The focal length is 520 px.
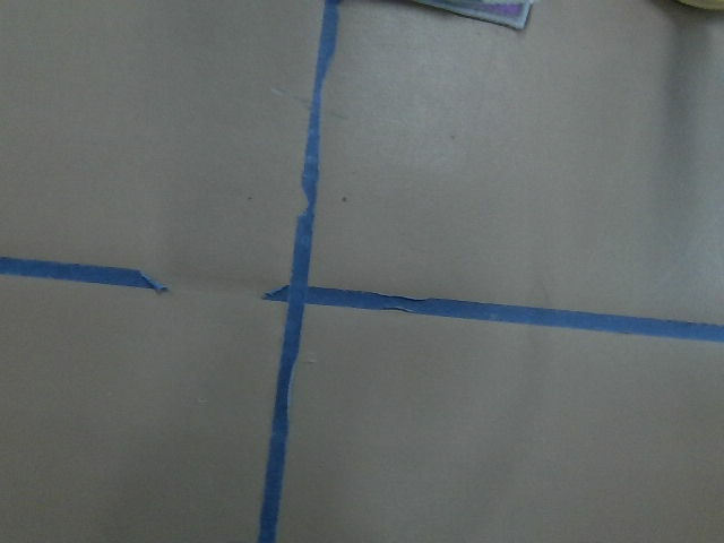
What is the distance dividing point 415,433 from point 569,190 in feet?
0.552

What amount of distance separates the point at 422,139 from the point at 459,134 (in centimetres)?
2.3

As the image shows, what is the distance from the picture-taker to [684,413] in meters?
0.300

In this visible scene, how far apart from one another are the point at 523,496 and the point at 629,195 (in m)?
0.186

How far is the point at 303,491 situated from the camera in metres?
0.290

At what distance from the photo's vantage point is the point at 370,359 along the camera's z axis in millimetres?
298

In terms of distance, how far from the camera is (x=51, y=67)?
30.9cm

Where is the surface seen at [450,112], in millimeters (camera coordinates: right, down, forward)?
(52, -94, 313)

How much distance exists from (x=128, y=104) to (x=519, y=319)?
0.261 m

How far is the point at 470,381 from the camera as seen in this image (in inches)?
11.74

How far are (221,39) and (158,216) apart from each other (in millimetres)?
113

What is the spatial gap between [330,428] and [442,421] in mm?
63

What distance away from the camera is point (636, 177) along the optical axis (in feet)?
1.025

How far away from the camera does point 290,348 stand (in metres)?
0.297

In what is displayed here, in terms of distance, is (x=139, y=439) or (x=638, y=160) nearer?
(x=139, y=439)

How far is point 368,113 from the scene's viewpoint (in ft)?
1.021

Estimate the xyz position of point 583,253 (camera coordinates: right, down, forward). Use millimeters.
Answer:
(129, -9, 307)

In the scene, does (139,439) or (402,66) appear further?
(402,66)

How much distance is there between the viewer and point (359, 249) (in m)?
0.303

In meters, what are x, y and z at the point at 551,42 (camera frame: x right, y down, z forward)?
(0.115, -0.139, 0.319)
